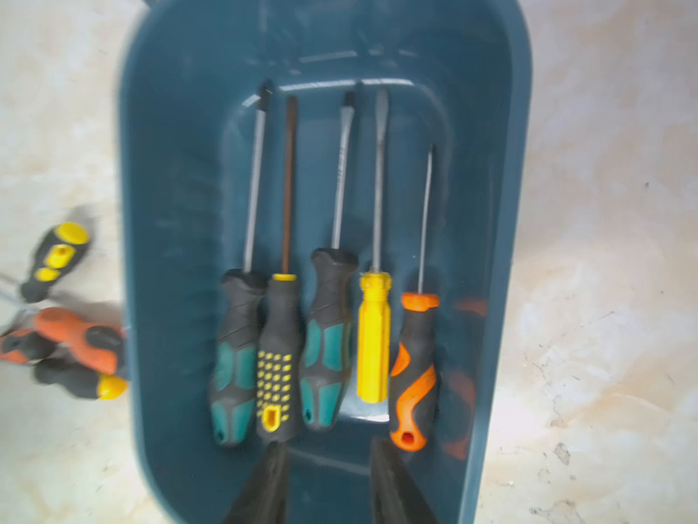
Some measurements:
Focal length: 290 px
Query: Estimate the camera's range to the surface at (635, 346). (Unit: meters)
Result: 0.155 m from the camera.
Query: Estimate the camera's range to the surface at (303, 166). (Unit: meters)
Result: 0.176 m from the camera.
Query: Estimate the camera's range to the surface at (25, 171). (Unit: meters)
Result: 0.227 m from the camera.
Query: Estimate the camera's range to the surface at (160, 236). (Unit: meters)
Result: 0.146 m from the camera.
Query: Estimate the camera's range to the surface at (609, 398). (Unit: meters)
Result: 0.159 m from the camera.
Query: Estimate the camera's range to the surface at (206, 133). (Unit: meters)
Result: 0.167 m from the camera.
